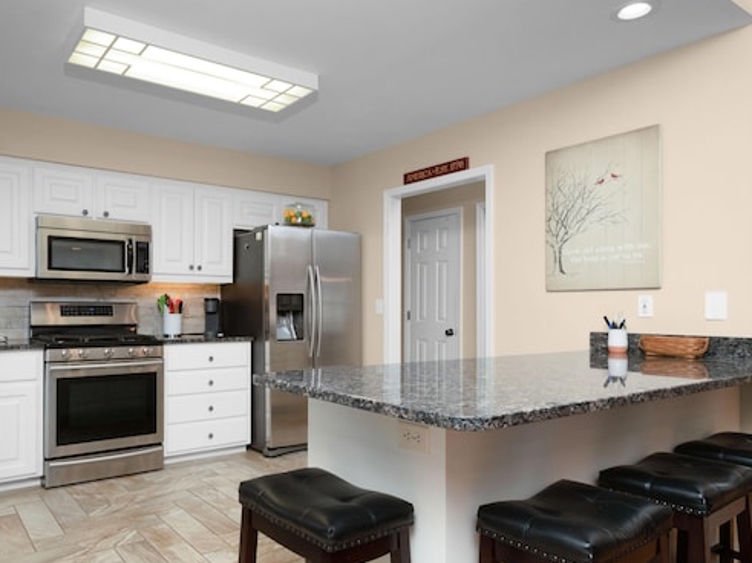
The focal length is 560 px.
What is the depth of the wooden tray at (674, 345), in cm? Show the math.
Opposite edges: (638, 345), (709, 347)
True span ≈ 32.9 cm
Apparent span = √((709 - 638)² + (347 - 345)²) = 71 px
Depth = focal length × true span / apparent span = 560 × 32.9 / 71 = 259.5 cm
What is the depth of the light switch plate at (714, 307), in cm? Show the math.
Opposite edges: (716, 290), (716, 320)
True span ≈ 14.0 cm
Apparent span = 320 - 290 = 30 px
Depth = focal length × true span / apparent span = 560 × 14.0 / 30 = 261.3 cm
